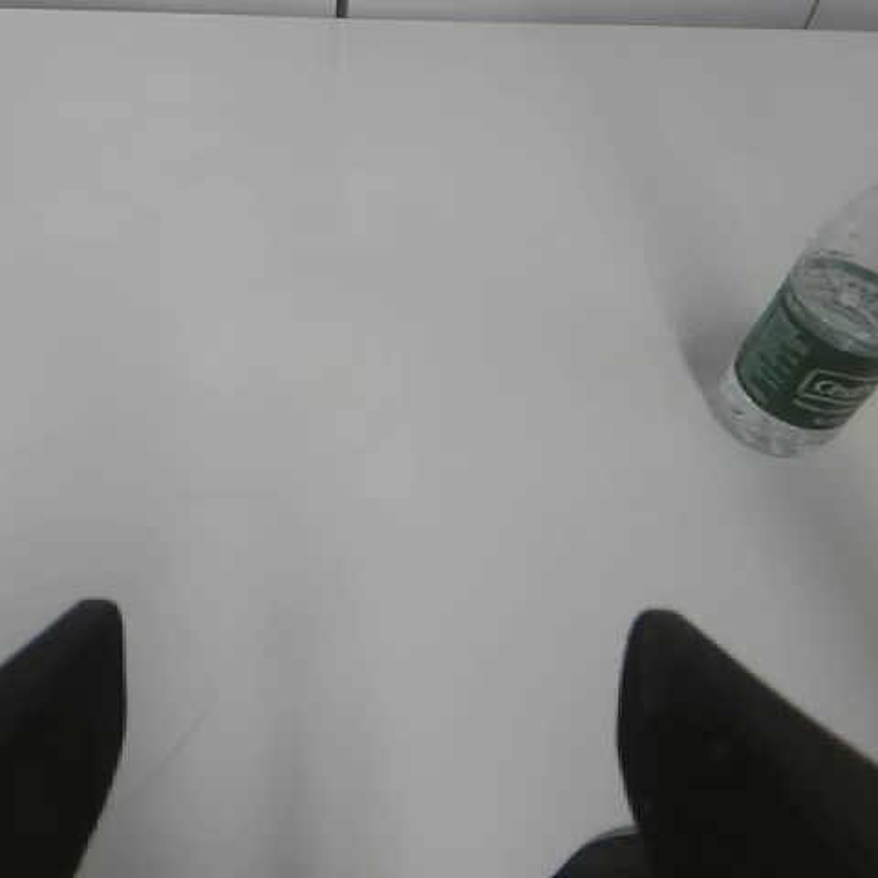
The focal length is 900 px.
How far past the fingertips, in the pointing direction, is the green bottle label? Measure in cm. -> Approx. 28.2 centimetres.
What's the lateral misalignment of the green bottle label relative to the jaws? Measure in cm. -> About 18.9 centimetres right.
